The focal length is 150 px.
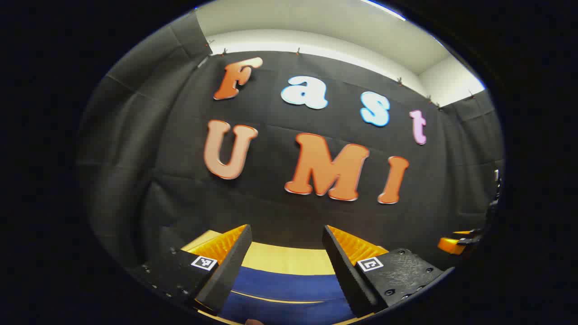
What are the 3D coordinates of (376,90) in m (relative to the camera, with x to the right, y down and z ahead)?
(0.534, -0.512, 0.635)

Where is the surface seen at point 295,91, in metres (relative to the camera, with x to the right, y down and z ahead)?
(0.044, -0.456, 0.698)

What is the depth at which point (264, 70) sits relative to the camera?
2.280 ft

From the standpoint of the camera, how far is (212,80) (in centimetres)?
71.0

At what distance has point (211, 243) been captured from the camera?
0.293 feet

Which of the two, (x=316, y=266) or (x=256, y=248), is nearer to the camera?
(x=316, y=266)

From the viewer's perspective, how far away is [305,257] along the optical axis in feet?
2.186

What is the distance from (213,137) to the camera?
72.2 cm

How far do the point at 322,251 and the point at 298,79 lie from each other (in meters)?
1.212

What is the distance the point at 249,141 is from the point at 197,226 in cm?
71.2

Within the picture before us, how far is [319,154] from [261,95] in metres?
0.480

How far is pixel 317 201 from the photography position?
28.70 inches

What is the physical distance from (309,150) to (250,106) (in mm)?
419

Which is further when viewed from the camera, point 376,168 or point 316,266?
point 376,168

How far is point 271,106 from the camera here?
703 millimetres

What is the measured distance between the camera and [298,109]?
703 millimetres
